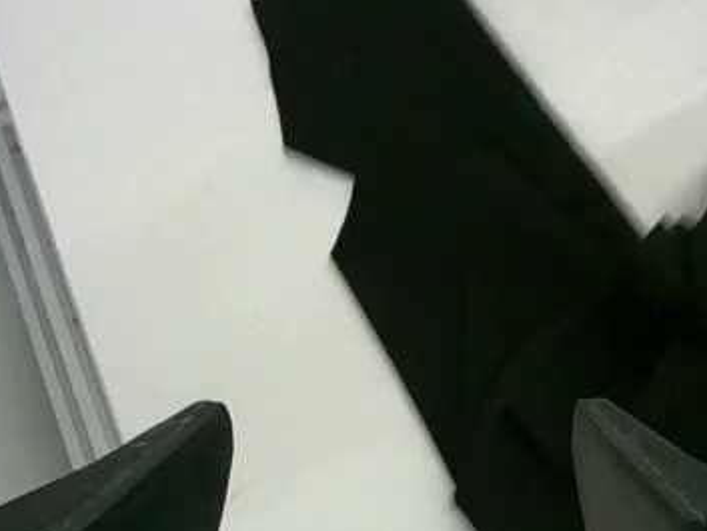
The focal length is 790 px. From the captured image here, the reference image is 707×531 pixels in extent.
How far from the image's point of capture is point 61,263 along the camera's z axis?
1.670ft

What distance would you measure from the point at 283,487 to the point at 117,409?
114 mm

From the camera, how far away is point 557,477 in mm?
352

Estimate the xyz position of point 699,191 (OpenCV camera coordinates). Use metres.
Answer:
(0.168, -0.036, 0.368)

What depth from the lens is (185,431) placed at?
128 millimetres

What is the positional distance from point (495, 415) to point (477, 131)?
0.487ft

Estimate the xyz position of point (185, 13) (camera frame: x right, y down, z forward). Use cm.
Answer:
(-10.3, -15.5, 50.9)

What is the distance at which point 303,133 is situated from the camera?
45.3 cm

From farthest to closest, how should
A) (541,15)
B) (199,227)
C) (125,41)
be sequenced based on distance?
(125,41) > (199,227) > (541,15)

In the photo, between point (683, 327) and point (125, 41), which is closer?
point (683, 327)

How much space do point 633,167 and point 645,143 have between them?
0.045 ft

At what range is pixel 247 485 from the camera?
16.38 inches

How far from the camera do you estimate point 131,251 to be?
0.480m

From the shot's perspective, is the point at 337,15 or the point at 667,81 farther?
the point at 337,15

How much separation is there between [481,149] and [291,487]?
0.202 meters

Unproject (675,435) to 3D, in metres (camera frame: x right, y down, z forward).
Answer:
(0.139, 0.073, 0.322)

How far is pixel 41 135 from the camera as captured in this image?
528mm

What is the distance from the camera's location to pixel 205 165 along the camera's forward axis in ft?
1.561

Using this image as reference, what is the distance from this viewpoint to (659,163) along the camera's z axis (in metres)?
0.379

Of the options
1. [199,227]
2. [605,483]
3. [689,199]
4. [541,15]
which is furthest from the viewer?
[199,227]

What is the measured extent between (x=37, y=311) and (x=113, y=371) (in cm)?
10.7

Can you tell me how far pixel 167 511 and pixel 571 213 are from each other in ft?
1.007

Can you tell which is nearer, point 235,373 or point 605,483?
point 605,483
